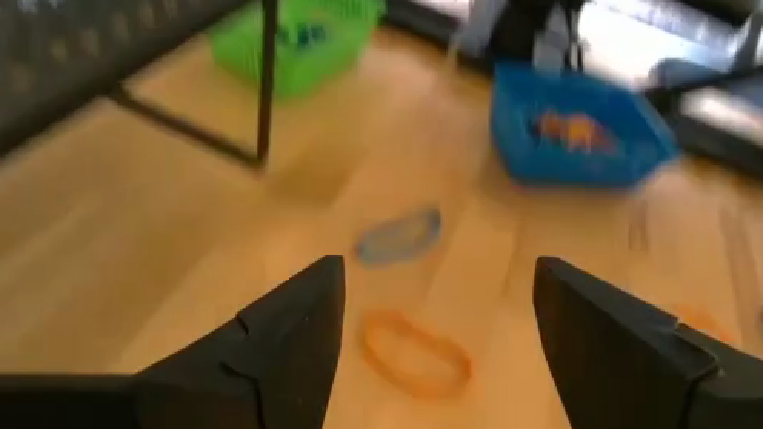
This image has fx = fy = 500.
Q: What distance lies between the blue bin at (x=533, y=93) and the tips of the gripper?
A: 41.9 centimetres
